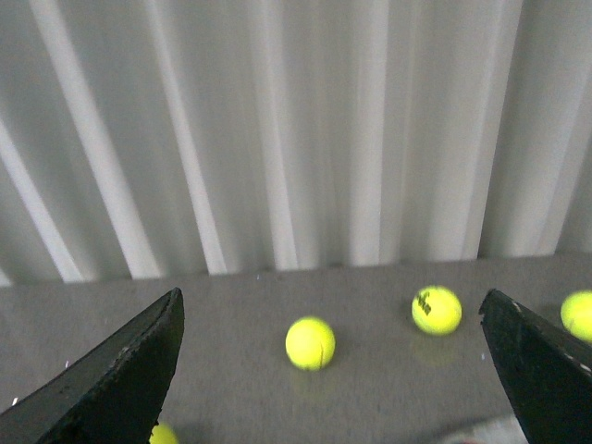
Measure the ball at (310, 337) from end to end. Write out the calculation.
Real size: about 6.9 cm
Opposite edges: (310, 316), (310, 370)
Size in the image = 370 - 316 = 54 px
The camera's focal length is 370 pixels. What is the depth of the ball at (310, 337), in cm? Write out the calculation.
Depth = focal length * real size / size in the image = 370 * 6.9 / 54 = 47.3 cm
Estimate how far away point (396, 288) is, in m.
0.659
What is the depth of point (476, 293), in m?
0.626
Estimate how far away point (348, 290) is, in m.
0.663
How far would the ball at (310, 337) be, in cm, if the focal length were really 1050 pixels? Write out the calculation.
Depth = focal length * real size / size in the image = 1050 * 6.9 / 54 = 134.2 cm
